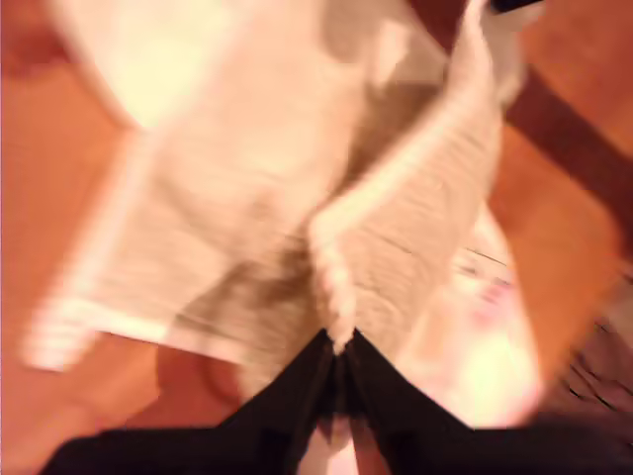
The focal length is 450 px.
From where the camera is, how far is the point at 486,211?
1.028ft

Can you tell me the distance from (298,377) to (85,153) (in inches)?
7.51

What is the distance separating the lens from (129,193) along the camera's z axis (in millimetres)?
233

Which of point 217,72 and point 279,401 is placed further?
point 217,72

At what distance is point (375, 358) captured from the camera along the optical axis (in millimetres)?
107

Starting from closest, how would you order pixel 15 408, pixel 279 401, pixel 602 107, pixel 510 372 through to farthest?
pixel 279 401
pixel 15 408
pixel 510 372
pixel 602 107

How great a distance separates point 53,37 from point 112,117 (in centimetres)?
5.0

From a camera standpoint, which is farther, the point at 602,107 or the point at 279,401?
the point at 602,107

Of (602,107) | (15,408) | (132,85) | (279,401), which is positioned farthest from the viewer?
(602,107)

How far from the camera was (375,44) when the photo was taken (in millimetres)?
299

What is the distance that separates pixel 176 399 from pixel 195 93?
0.165 metres

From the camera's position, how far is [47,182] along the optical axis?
0.221 m

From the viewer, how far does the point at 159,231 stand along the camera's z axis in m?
0.235

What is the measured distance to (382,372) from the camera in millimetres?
100

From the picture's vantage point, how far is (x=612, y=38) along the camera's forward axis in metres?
0.414

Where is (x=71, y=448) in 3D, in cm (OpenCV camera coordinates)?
(-3.2, 2.5, 5.6)

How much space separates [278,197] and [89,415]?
144 mm

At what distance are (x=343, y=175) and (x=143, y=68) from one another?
0.126m

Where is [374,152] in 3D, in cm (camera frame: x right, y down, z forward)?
(3.0, -5.9, 28.4)

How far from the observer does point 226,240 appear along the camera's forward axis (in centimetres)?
24.5

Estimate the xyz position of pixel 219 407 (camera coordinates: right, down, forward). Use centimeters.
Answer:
(-5.5, 8.2, 22.9)

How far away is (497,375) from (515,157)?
161mm
